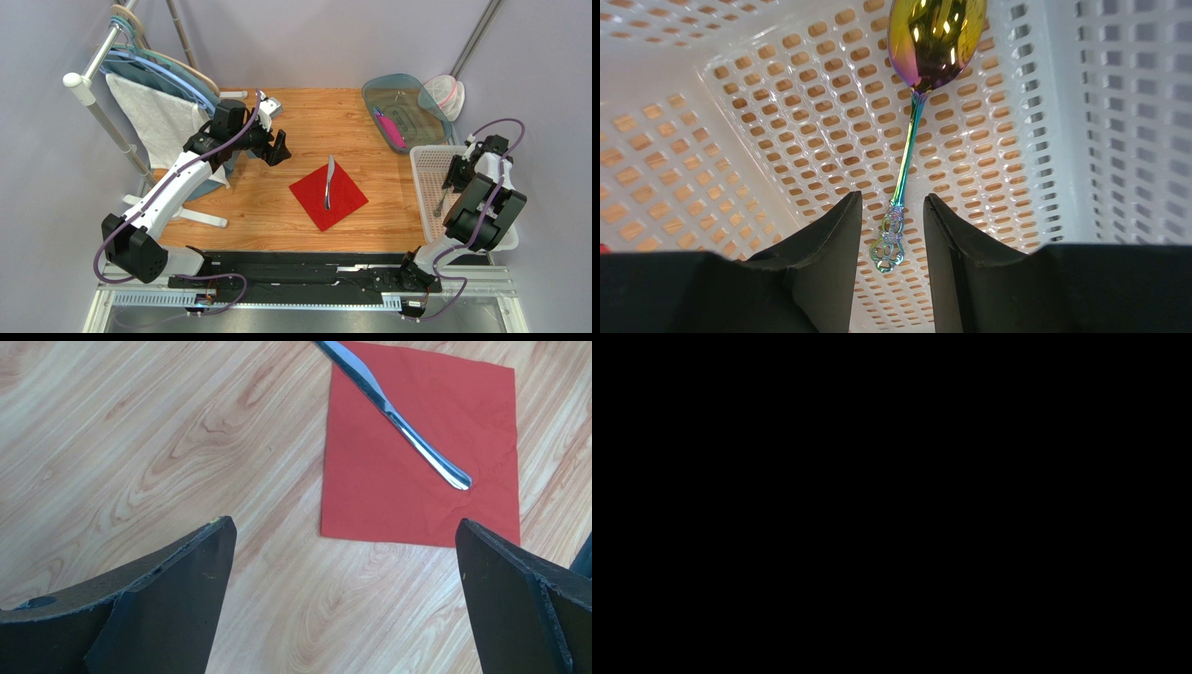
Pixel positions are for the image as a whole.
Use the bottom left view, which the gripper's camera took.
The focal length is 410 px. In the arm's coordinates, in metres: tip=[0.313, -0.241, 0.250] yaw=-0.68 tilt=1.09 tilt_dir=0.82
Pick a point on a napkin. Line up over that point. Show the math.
Napkin: at (383, 484)
Spot straight below the gripper: (312, 552)
Offset right in the image ≈ 0.067 m
Offset up in the image ≈ 0.066 m
Image right, in the arm's axes = (cos(yaw), sin(yaw)) = (cos(-0.68), sin(-0.68)) = (0.778, -0.629)
Image up, in the arm's axes = (-sin(yaw), cos(yaw)) = (0.629, 0.778)
Move = offset right × image right + offset up × image up = 0.067 × (0.778, -0.629) + 0.066 × (0.629, 0.778) = (0.094, 0.009) m
Goal = tip + move = (0.313, -0.241) + (0.094, 0.009) = (0.407, -0.232) m
Length of the move = √(0.094² + 0.009²) = 0.094 m
Lined up before the move (within 0.02 m)? 0.094 ≥ 0.02, so no
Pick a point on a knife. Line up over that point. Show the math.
Knife: at (392, 414)
Spot straight below the gripper: (312, 552)
Offset right in the image ≈ 0.076 m
Offset up in the image ≈ 0.138 m
Image right, in the arm's axes = (cos(yaw), sin(yaw)) = (cos(-0.68), sin(-0.68)) = (0.778, -0.629)
Image up, in the arm's axes = (-sin(yaw), cos(yaw)) = (0.629, 0.778)
Move = offset right × image right + offset up × image up = 0.076 × (0.778, -0.629) + 0.138 × (0.629, 0.778) = (0.146, 0.060) m
Goal = tip + move = (0.313, -0.241) + (0.146, 0.060) = (0.459, -0.181) m
Length of the move = √(0.146² + 0.060²) = 0.158 m
Lined up before the move (within 0.02 m)? 0.158 ≥ 0.02, so no
